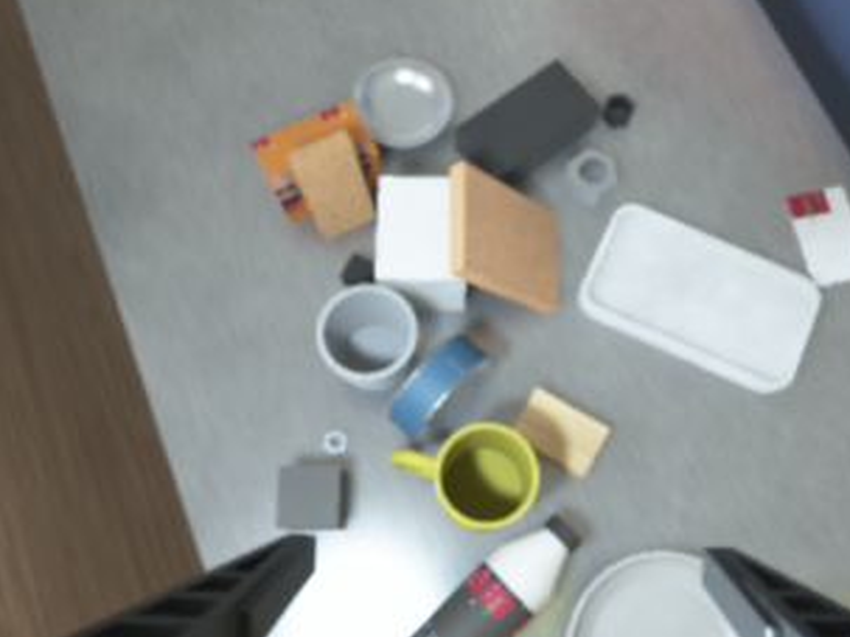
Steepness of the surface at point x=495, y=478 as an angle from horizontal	0 degrees
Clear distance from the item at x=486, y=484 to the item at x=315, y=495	36 millimeters
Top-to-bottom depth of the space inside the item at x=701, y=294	11 millimeters
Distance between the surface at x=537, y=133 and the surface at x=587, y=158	49 millimeters
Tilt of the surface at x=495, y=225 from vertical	43 degrees
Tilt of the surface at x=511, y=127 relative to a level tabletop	0 degrees
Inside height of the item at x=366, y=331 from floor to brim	63 millimeters
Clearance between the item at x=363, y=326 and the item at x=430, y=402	10 millimeters
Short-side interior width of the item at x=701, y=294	94 millimeters
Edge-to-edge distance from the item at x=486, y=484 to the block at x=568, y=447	11 millimeters
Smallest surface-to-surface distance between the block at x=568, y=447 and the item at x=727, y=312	82 millimeters
